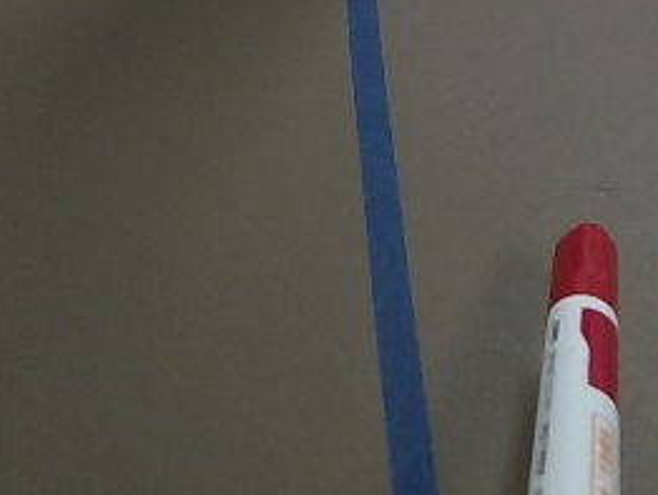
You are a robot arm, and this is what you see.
Relative to the camera, the point at [227, 466] sits at a depth of 11 inches.
The point at [576, 398] appears at a camera distance of 8 inches.
In this image, the depth of the point at [332, 400] is roughly 11 inches.
